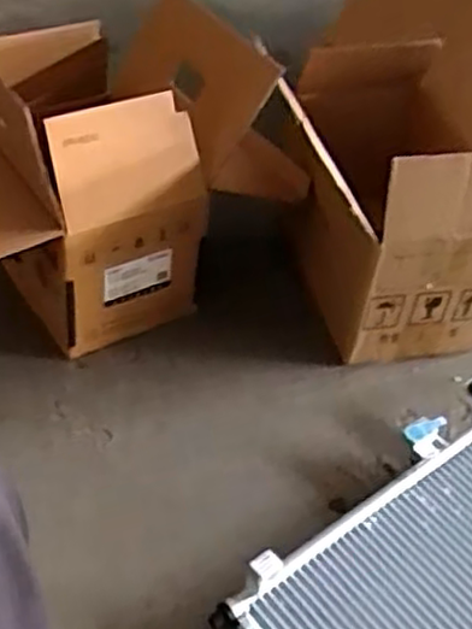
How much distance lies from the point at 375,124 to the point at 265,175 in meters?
0.216

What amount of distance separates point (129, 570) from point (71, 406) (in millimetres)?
222

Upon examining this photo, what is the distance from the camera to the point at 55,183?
34.17 inches

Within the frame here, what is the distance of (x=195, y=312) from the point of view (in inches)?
41.46

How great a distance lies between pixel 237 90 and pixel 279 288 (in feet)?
0.931

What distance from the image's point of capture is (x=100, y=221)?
0.890 metres

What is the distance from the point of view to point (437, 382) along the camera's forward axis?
3.397 feet

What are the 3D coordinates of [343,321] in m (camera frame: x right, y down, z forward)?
(0.132, 0.009, 1.026)

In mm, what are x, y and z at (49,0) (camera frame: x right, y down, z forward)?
(-388, -651, 1732)

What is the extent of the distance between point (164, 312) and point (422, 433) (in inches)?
13.62

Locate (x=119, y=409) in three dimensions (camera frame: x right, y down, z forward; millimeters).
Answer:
(-134, 109, 944)

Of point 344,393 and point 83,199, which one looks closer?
point 83,199

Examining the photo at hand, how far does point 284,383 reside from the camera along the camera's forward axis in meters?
1.001

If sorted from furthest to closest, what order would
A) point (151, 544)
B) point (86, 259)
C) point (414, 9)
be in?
point (414, 9)
point (86, 259)
point (151, 544)

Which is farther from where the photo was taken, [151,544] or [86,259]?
[86,259]

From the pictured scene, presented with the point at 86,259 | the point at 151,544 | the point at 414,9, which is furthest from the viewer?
the point at 414,9

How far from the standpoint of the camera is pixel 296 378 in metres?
1.010

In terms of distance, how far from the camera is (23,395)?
949 mm

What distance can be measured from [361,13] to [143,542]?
0.836 meters

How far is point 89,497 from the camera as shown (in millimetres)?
865

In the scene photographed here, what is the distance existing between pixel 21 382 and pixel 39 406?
4.3 cm

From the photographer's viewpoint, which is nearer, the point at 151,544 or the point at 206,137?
the point at 151,544

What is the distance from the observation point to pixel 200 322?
104.4 centimetres
